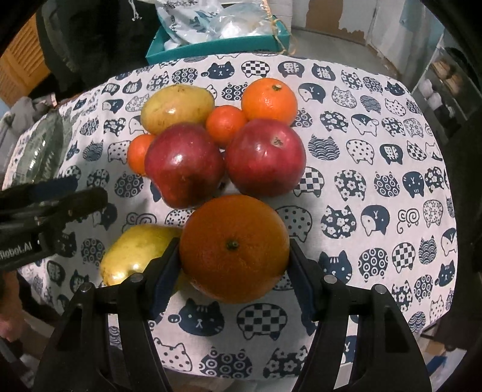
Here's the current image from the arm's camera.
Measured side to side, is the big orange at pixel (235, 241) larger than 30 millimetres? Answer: yep
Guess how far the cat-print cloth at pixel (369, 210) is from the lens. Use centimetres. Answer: 15.9 centimetres from the camera.
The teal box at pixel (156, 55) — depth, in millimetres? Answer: Depth: 314 millimetres.
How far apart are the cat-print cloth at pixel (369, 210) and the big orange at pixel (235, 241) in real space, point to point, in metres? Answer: Around 0.163 metres, point to point.
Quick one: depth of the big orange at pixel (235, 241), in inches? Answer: 3.3 inches from the camera.
